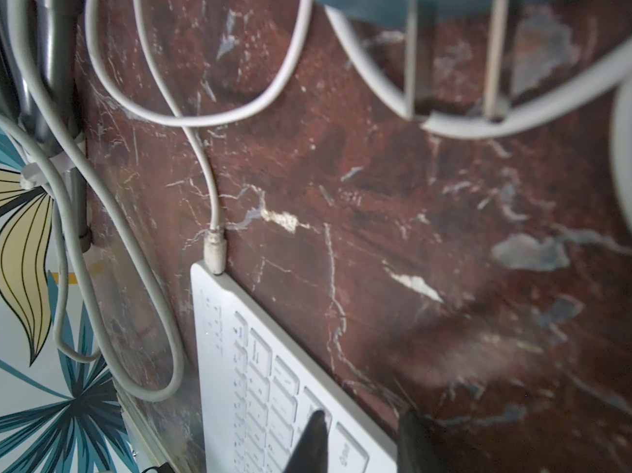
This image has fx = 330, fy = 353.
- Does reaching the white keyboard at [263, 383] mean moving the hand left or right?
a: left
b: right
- a
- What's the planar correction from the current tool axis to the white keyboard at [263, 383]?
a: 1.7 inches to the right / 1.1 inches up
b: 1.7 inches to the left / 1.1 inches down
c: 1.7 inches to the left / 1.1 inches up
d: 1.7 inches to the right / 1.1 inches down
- b
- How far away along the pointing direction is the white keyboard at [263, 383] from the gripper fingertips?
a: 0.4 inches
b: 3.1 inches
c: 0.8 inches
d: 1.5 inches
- d
